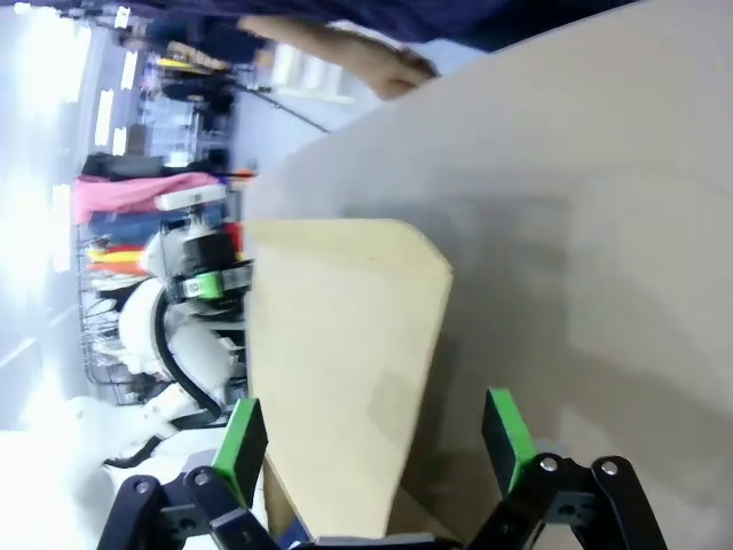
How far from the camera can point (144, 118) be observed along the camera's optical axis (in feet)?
15.57

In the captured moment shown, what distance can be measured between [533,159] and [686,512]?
16.4 cm

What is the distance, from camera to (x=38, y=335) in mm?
3217

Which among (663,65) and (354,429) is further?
(354,429)

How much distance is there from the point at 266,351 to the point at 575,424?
0.23 m

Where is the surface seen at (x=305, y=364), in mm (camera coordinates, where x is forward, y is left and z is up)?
(238, 37, -48)

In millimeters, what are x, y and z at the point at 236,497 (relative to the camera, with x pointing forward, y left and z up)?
(95, 34, -56)

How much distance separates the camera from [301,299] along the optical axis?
9.62 inches

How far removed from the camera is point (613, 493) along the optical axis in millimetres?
86

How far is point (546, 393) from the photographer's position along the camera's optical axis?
0.17 m

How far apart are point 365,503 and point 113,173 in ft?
6.47

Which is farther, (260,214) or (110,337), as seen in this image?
(110,337)

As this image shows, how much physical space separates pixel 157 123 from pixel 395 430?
590.8 cm

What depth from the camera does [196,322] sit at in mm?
496

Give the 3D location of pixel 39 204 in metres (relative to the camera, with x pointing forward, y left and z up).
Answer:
(3.291, 3.398, 0.810)

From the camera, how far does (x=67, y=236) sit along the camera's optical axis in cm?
419.5

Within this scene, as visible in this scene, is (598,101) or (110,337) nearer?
(598,101)

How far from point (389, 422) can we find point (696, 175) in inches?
5.69

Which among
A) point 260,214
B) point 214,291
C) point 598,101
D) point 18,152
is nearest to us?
point 598,101

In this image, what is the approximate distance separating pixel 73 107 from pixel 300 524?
566.5 centimetres

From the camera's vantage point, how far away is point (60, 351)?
12.388ft

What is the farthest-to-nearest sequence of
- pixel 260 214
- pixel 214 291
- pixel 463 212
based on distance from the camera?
1. pixel 260 214
2. pixel 214 291
3. pixel 463 212

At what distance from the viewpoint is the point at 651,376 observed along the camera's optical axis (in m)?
0.13
